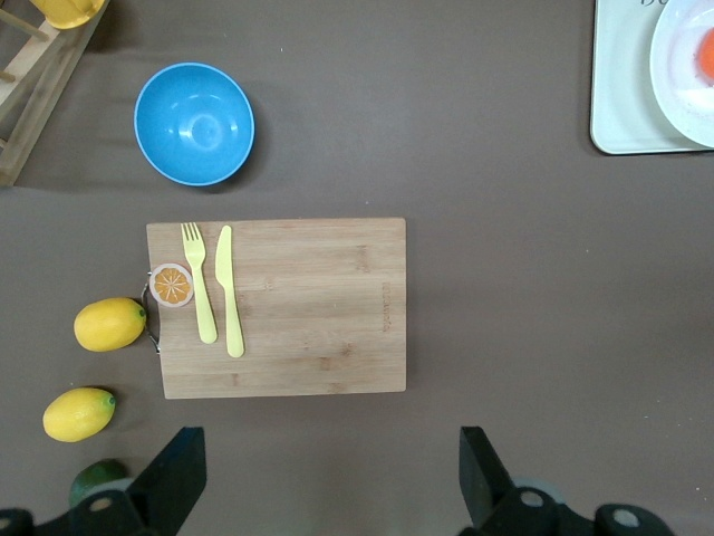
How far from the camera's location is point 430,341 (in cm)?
59.8

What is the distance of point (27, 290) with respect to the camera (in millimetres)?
564

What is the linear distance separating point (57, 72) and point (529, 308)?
665mm

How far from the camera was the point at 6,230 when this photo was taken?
1.807 ft

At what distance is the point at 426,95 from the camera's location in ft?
1.79

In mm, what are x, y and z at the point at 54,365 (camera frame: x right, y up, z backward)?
(-416, -126, -582)

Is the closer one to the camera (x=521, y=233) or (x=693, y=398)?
(x=521, y=233)

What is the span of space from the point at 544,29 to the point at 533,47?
0.98 inches

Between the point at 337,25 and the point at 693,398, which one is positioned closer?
the point at 337,25

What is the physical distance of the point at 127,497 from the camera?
10.9 cm

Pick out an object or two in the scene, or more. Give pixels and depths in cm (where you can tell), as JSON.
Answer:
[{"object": "plate", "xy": [677, 85], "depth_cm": 55.4}, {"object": "orange", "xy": [707, 57]}]

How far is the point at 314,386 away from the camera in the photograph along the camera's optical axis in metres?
0.59

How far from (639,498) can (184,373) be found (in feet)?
2.29

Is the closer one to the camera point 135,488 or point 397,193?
point 135,488

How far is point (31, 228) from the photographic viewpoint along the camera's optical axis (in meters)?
0.55

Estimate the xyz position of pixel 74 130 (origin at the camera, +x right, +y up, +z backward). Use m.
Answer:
(-0.357, 0.178, -0.534)

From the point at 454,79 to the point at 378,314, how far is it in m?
0.32

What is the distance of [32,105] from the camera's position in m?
0.51
